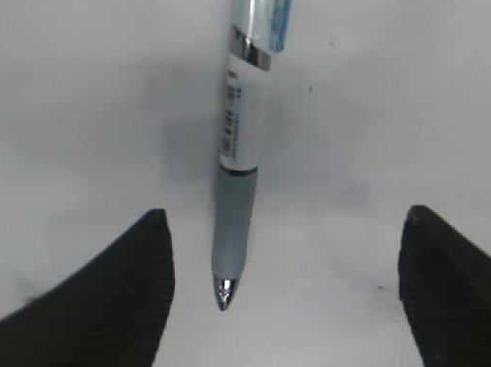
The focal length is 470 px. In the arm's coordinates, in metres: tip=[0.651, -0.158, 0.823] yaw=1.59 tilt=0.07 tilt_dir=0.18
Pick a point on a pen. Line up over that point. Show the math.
Pen: pixel (241, 132)
Going straight down, the gripper lands at: (280, 151)
Gap right in the picture ≈ -0.012 m
Gap up in the picture ≈ 0.013 m
Picture right, in the arm's axes = (cos(yaw), sin(yaw)) = (cos(1.59), sin(1.59)) = (-0.019, 1.000)
Picture up, in the arm's axes = (-sin(yaw), cos(yaw)) = (-1.000, -0.019)
Move = gap right × picture right + gap up × picture up = -0.012 × (-0.019, 1.000) + 0.013 × (-1.000, -0.019) = (-0.013, -0.012) m
New position = tip + move = (0.651, -0.158) + (-0.013, -0.012) = (0.638, -0.170) m
Length of the move = √((-0.013)² + (-0.012)²) = 0.018 m
Lined up before the move (within 0.02 m)? 0.018 < 0.02, so yes
